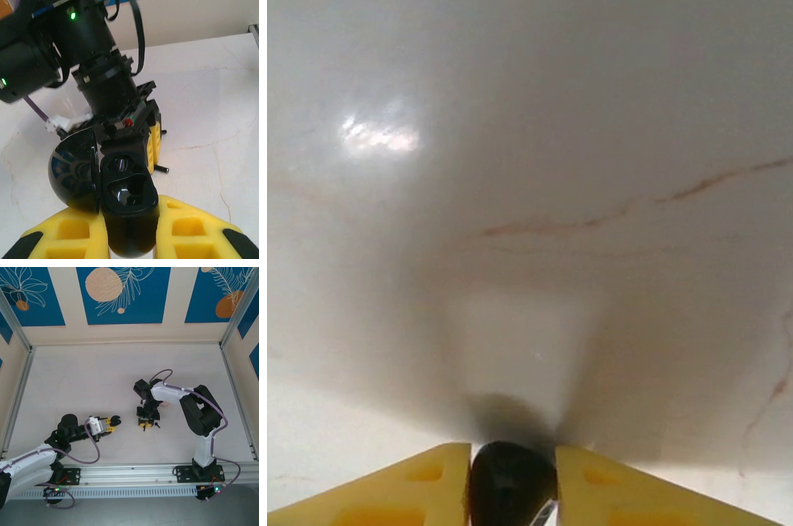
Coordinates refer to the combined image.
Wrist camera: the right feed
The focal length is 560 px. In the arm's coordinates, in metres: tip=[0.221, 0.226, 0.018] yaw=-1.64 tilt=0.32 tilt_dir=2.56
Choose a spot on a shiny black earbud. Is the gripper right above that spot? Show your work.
Shiny black earbud: pixel (508, 489)
Spot straight below the gripper: (515, 473)
Error right in the image ≈ 0.000 m
Error up in the image ≈ 0.007 m, ignoring height (the point only appears below the landing spot because of the viewpoint)
Image right, in the arm's axes = (cos(yaw), sin(yaw)) = (cos(-1.64), sin(-1.64)) = (-0.069, -0.998)
Image up, in the arm's axes = (-sin(yaw), cos(yaw)) = (0.998, -0.069)
Move = error right * image right + error up * image up = 0.000 * (-0.069, -0.998) + 0.007 * (0.998, -0.069) = (0.007, 0.000) m
New position = tip + move = (0.221, 0.226) + (0.007, 0.000) = (0.228, 0.226) m
Length of the move = sqrt(0.007^2 + 0.000^2) = 0.007 m
Lined up (within 0.02 m)? 0.007 < 0.02, so yes
